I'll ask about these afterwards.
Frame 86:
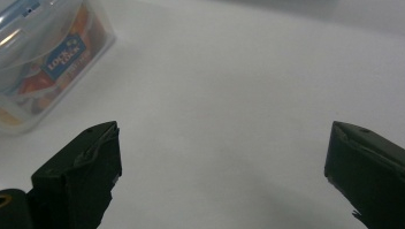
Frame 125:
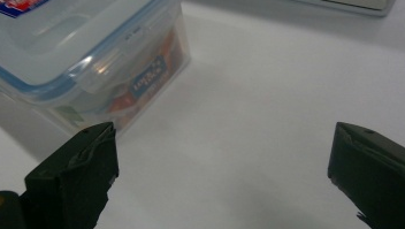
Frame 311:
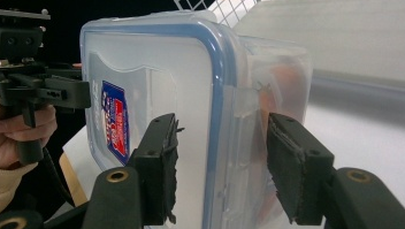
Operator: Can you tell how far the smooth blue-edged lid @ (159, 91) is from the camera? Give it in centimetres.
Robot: 14.0
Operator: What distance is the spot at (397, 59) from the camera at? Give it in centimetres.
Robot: 24.3
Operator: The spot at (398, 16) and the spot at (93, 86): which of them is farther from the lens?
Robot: spot at (398, 16)
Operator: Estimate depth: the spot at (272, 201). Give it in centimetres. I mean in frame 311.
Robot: 13.7
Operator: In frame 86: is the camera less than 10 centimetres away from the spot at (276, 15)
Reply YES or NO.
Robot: NO
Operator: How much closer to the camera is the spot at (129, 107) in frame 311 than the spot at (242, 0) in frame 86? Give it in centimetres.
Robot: 6.1
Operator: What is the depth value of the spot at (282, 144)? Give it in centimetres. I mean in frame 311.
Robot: 8.6
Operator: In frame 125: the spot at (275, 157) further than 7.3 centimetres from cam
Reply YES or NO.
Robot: YES
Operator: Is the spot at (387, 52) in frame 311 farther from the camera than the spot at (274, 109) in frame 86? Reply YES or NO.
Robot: YES
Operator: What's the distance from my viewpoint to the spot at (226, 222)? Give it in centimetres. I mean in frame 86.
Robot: 14.0
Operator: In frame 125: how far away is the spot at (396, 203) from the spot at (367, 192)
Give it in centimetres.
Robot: 0.9
